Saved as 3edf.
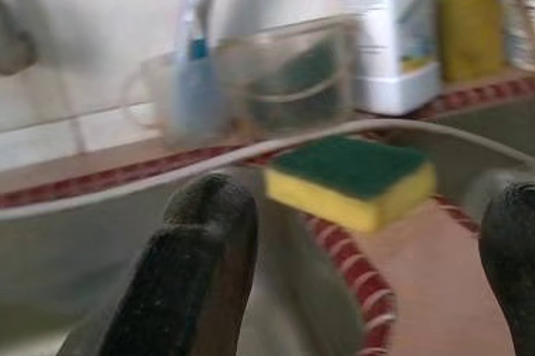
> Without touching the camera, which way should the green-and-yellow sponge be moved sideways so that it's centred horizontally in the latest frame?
Left
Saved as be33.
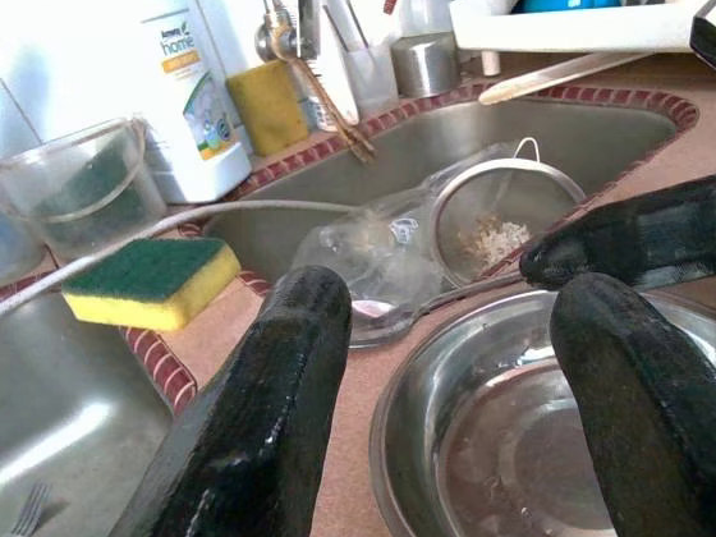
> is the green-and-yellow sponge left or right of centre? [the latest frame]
Left
